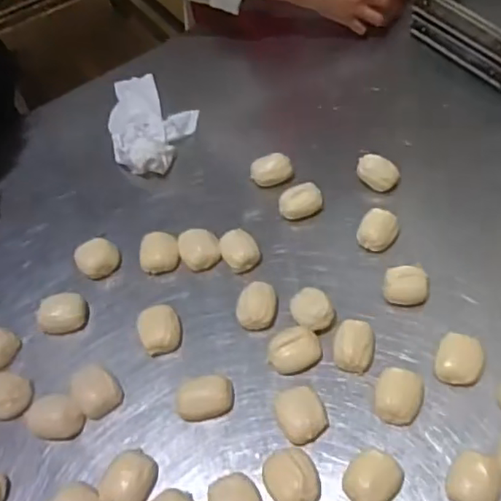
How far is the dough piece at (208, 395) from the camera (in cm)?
63.7
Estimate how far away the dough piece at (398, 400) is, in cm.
61.8
